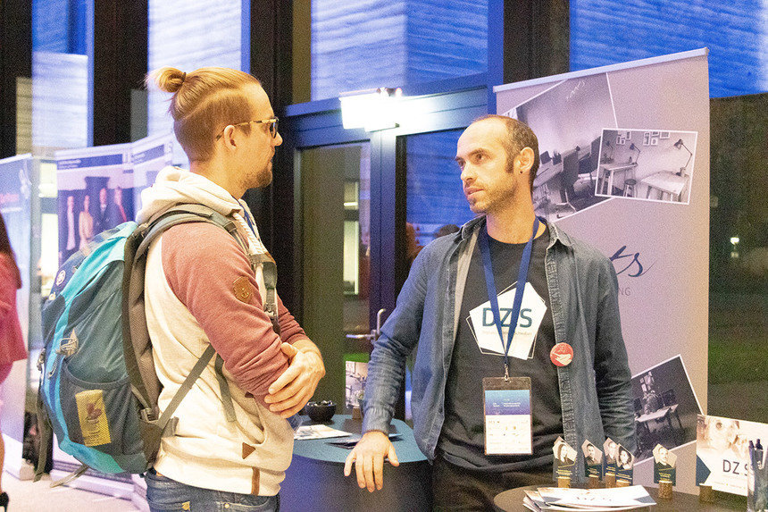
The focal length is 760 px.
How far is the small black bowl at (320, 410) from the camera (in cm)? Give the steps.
Edge pixels: (304, 409), (336, 409)
Physical size ≈ 13.8 cm
Size in pixels = 336 - 304 = 32 px
Distance from the camera = focal length * physical size / size in pixels = 760 * 13.8 / 32 = 327.8 cm
